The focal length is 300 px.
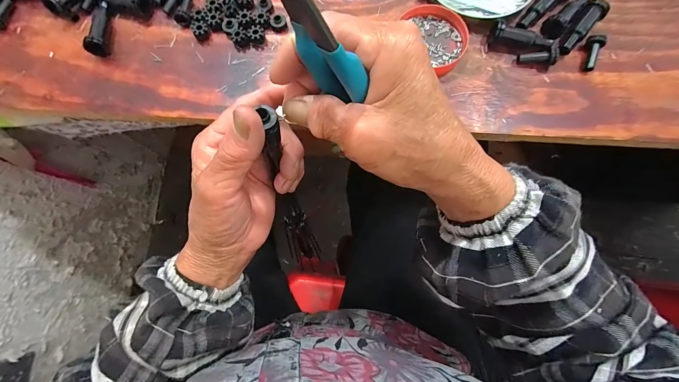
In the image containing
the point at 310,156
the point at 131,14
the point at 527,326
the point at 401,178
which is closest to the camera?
the point at 401,178

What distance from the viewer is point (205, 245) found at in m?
0.213

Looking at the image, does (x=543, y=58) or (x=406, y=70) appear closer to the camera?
(x=406, y=70)

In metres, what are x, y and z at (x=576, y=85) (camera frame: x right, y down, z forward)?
(0.262, -0.117, 0.338)

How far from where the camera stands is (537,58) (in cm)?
33.6

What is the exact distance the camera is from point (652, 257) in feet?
3.467

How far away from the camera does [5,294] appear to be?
63.5cm

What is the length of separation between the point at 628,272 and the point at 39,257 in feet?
5.953

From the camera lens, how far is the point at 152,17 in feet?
1.202

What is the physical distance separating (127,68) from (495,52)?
16.86 inches

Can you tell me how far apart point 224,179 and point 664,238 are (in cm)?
141.5

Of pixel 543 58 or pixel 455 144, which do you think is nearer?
pixel 455 144

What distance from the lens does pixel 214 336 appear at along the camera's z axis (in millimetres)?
237

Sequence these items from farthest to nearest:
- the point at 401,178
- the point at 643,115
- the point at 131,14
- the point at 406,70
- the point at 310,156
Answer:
1. the point at 310,156
2. the point at 131,14
3. the point at 643,115
4. the point at 401,178
5. the point at 406,70

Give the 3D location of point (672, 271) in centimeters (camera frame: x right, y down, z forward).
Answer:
(116.3, 28.1, 106.4)

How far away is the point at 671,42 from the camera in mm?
351

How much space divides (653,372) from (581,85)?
28.4 cm

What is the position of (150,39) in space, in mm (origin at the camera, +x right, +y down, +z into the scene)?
(-225, -180, 363)

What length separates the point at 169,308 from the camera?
0.215 meters

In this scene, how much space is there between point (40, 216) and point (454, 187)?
3.003 feet

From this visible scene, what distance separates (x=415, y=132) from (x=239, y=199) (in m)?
0.119

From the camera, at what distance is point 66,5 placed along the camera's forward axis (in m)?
0.363

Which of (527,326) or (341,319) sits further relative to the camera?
(341,319)
